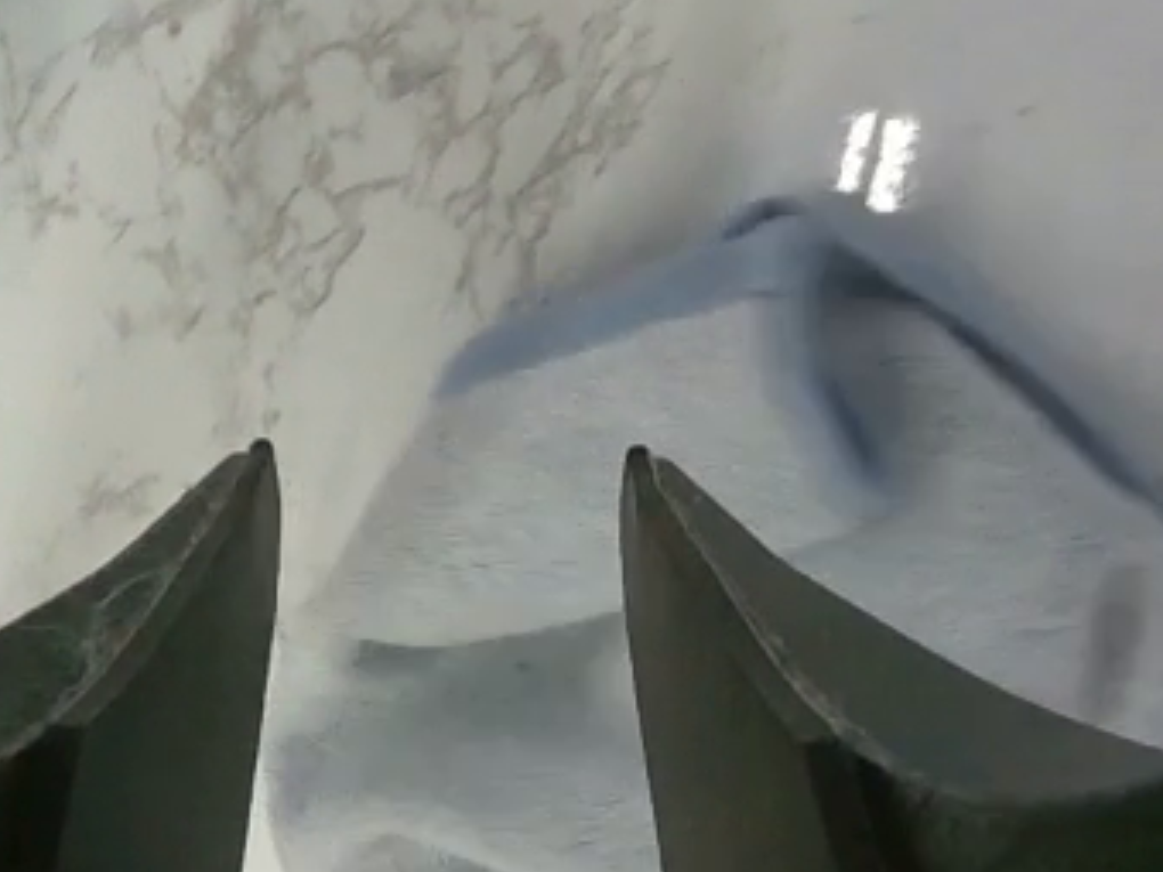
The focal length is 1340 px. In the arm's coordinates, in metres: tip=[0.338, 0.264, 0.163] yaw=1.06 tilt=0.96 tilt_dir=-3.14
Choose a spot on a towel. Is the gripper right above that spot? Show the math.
Towel: at (822, 367)
Going straight down, the gripper lands at: (777, 384)
Gap right in the image ≈ 0.004 m
Gap up in the image ≈ 0.002 m
Image right, in the arm's axes = (cos(yaw), sin(yaw)) = (cos(1.06), sin(1.06)) = (0.489, 0.872)
Image up, in the arm's axes = (-sin(yaw), cos(yaw)) = (-0.872, 0.489)
Move = gap right × image right + gap up × image up = 0.004 × (0.489, 0.872) + 0.002 × (-0.872, 0.489) = (0.000, 0.004) m
New position = tip + move = (0.338, 0.264) + (0.000, 0.004) = (0.338, 0.268) m
Distance to move = √(0.000² + 0.004²) = 0.004 m
Lined up (within 0.02 m)? 0.004 < 0.02, so yes
